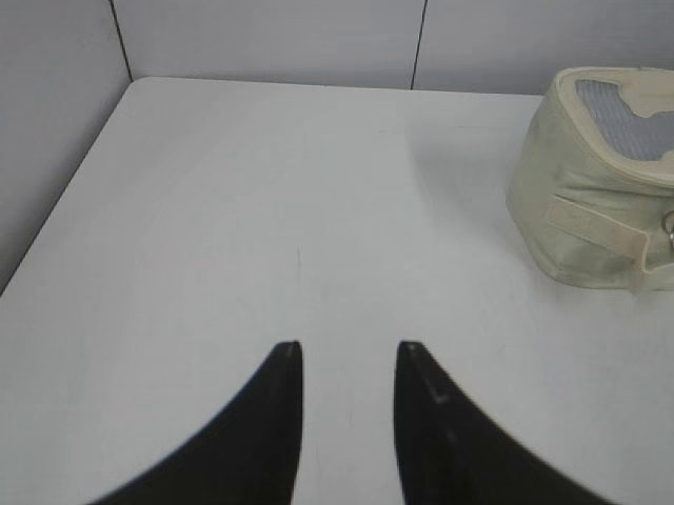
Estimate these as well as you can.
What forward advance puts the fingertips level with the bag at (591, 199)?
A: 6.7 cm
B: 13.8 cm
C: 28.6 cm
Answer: C: 28.6 cm
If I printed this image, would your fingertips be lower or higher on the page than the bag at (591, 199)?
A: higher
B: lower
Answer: B: lower
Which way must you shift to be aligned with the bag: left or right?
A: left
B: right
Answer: B: right
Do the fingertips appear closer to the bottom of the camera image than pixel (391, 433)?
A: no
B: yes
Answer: A: no
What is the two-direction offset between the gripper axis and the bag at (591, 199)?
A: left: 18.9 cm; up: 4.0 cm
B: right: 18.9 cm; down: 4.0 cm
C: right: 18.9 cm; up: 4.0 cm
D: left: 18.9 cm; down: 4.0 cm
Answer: B: right: 18.9 cm; down: 4.0 cm
